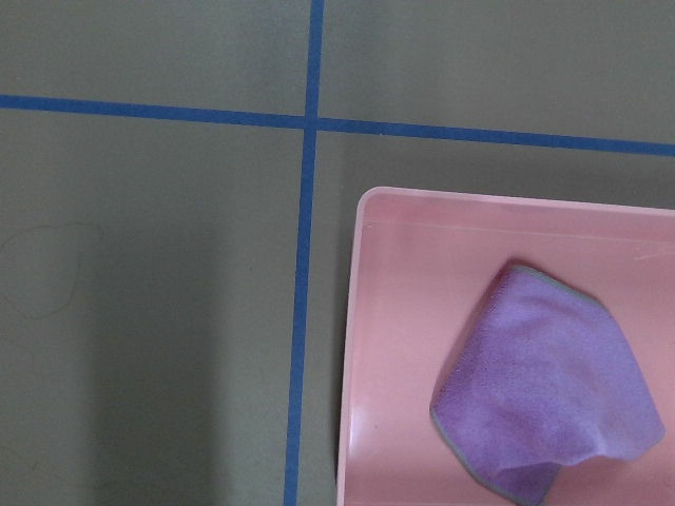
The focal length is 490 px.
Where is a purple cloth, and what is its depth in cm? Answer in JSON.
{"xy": [544, 392], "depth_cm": 37.0}
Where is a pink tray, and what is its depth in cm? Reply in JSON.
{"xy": [429, 248], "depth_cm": 38.9}
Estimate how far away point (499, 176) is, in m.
0.397
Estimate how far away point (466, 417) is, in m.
0.376
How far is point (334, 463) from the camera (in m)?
0.382
